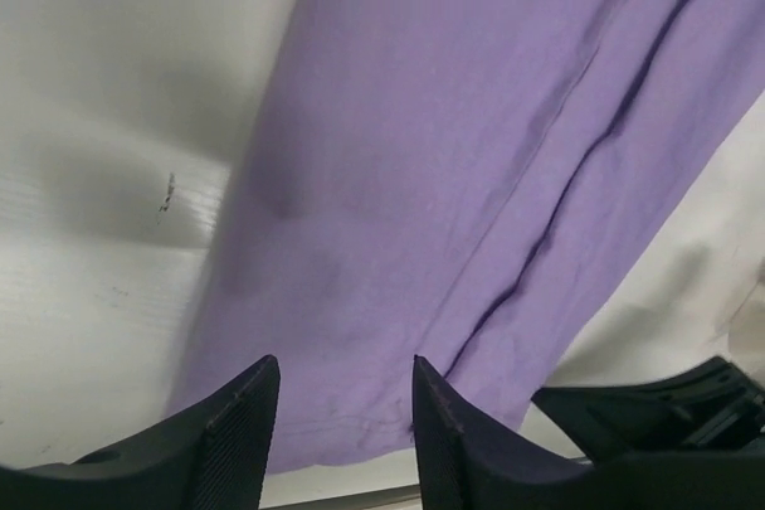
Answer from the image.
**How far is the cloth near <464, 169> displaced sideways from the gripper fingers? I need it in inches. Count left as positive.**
-1.8

